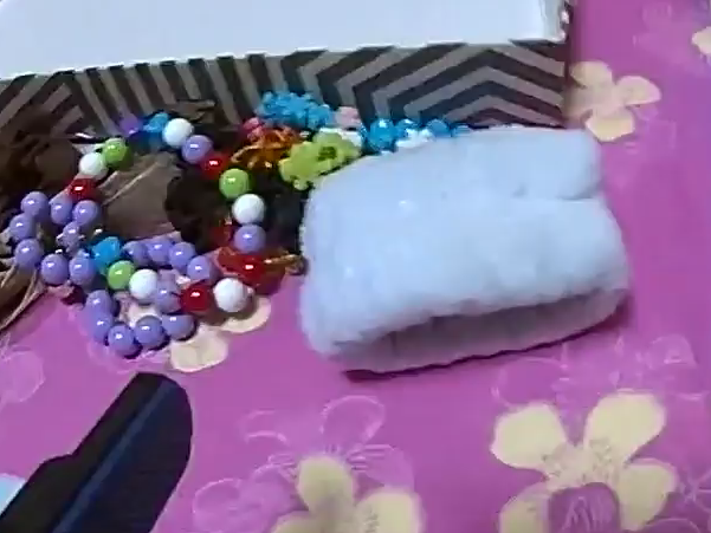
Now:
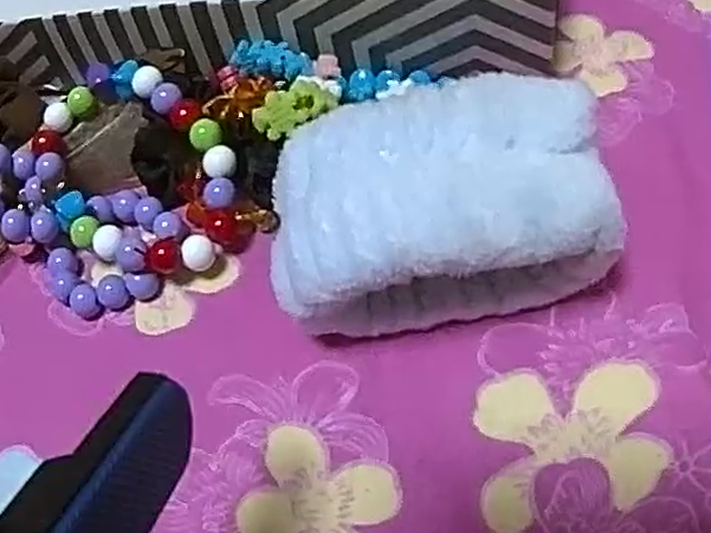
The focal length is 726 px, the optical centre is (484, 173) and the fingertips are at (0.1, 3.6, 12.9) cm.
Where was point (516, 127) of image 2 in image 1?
[526, 175]
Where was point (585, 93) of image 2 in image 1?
[591, 142]
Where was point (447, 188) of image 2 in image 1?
[463, 234]
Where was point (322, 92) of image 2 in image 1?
[344, 143]
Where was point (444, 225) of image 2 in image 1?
[460, 268]
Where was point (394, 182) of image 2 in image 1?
[413, 229]
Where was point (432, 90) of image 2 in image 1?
[447, 142]
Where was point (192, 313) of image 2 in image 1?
[225, 352]
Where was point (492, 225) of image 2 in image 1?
[505, 268]
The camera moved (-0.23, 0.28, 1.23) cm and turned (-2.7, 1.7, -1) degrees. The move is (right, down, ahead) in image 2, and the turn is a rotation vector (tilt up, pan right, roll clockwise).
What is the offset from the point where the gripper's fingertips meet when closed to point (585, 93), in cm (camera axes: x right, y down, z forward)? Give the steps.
Same point in image 1: (591, 142)
Lens distortion: small
Without the rotation = (591, 142) rotated by (2.7, -1.7, 1) degrees = (570, 110)
Shift in y = 110 - 93 = 17 px
Pixels from centre = 110 - 173 = -63 px
Depth = (focal length · move down - pixels from centre · move ahead) / shift = (726 · 0.28 - (-63) · 1.23) / 17 = (203.28 - (-77.49)) / 17 = 280.77 / 17 = 16.5 cm
Right of the camera = (x - centre x) · depth / focal length = (585 - 484) · 16.5 / 726 = 2.3 cm
Down from the camera = (y - centre y) · depth / focal length = (93 - 173) · 16.5 / 726 = -1.8 cm
From the fingertips = (right, down, depth) - fingertips = (2.3, -1.8, 16.5) - (0.1, 3.6, 12.9) = (2.2, -5.4, 3.6) cm
Would closing now pinch that exact spot? no
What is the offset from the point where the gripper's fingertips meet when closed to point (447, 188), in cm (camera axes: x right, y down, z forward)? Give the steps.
Same point in image 1: (463, 234)
Lens distortion: small
Without the rotation = (463, 234) rotated by (2.7, -1.7, 1) degrees = (441, 199)
Shift in y = 199 - 188 = 11 px
Pixels from centre = 199 - 173 = 26 px
Depth = (focal length · move down - pixels from centre · move ahead) / shift = (726 · 0.28 - 26 · 1.23) / 11 = (203.28 - 31.98) / 11 = 171.3 / 11 = 15.6 cm
Right of the camera = (x - centre x) · depth / focal length = (447 - 484) · 15.6 / 726 = -0.8 cm
Down from the camera = (y - centre y) · depth / focal length = (188 - 173) · 15.6 / 726 = 0.3 cm
From the fingertips = (right, down, depth) - fingertips = (-0.8, 0.3, 15.6) - (0.1, 3.6, 12.9) = (-0.9, -3.3, 2.7) cm
Would closing now pinch that exact spot? no
